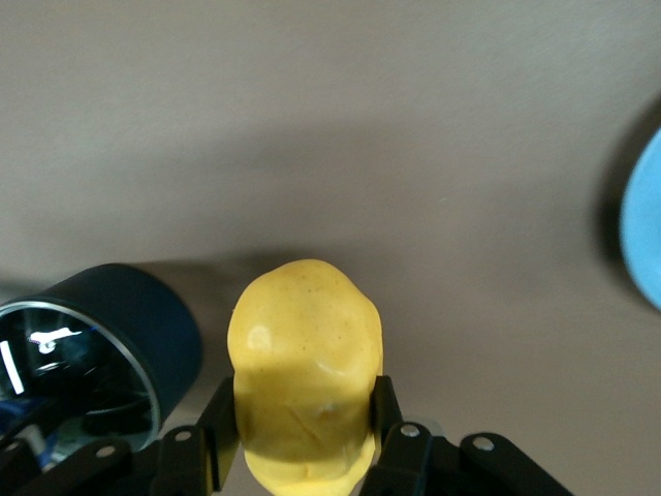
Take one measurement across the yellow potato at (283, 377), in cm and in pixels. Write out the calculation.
True size ≈ 5.0 cm
Edge pixels: (234, 377), (375, 377)
Apparent size = 375 - 234 = 141 px
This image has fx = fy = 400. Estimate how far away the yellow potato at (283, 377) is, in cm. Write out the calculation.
Depth = focal length × true size / apparent size = 400 × 5.0 / 141 = 14.2 cm
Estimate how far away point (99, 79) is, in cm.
31.8
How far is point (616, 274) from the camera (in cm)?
30.0
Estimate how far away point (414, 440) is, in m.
0.109
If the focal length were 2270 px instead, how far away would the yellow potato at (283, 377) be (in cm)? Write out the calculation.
Depth = focal length × true size / apparent size = 2270 × 5.0 / 141 = 80.5 cm
